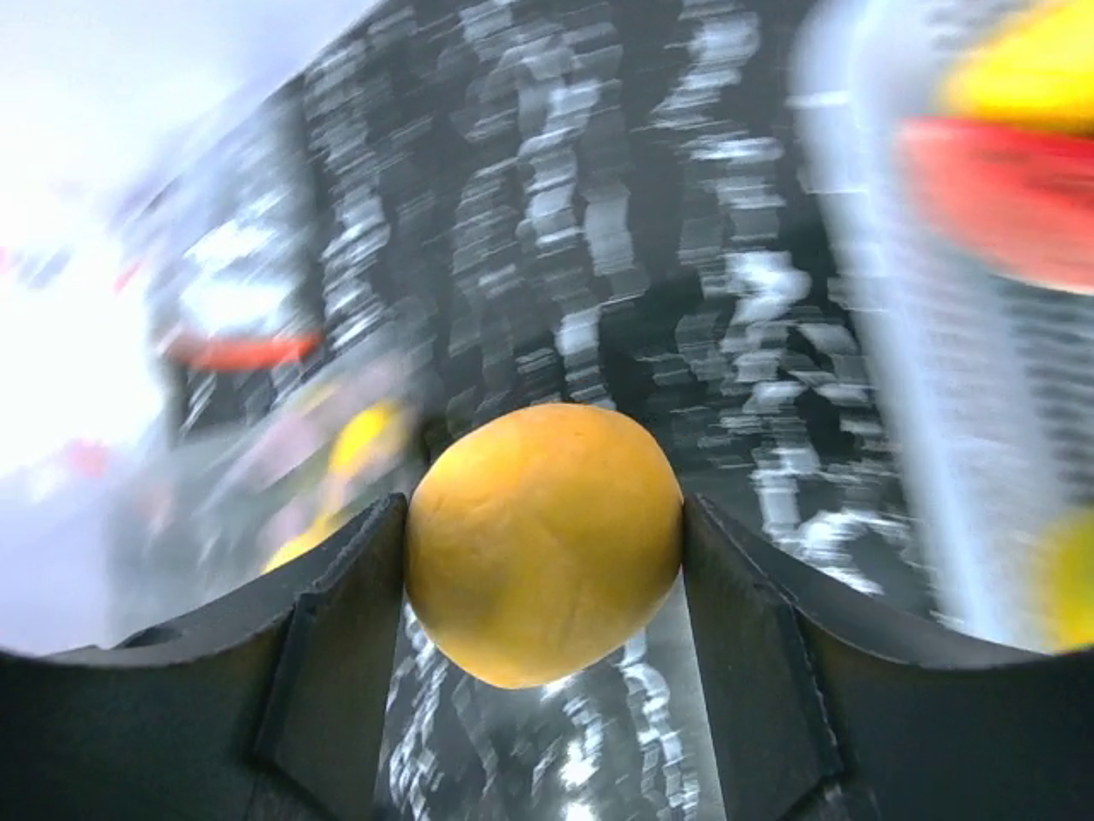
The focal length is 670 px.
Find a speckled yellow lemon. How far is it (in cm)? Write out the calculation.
Pixel: (544, 520)
Opposite edges: (416, 610), (672, 472)
Size in the image = √((672 − 416)² + (610 − 472)²) = 291 px
Actual size ≈ 5.9 cm
Distance = focal length × actual size / size in the image = 670 × 5.9 / 291 = 13.6 cm
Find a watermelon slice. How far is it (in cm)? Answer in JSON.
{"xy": [1009, 192], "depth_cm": 25.2}
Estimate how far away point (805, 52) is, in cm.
36.8
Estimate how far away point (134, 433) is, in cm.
79.1
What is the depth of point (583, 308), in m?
0.45
